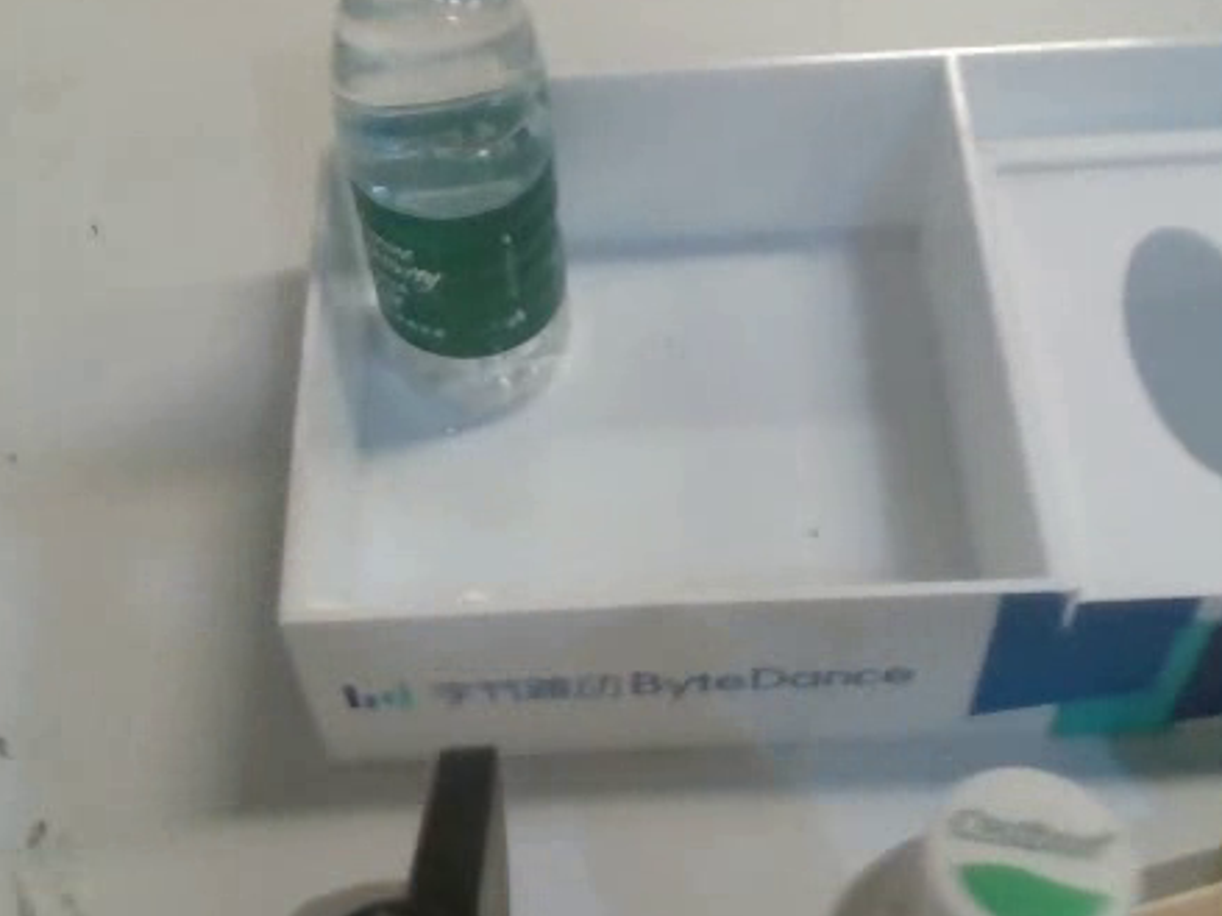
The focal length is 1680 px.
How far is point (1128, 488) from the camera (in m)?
0.433
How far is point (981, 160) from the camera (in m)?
0.497
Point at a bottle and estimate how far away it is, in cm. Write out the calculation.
Pixel: (443, 115)
Opposite edges: (339, 132), (546, 109)
Size in the image = sqrt((546 - 339)^2 + (132 - 109)^2) = 208 px
True size ≈ 5.7 cm
Distance from the camera = focal length * true size / size in the image = 1680 * 5.7 / 208 = 46.0 cm
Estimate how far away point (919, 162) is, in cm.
55.1
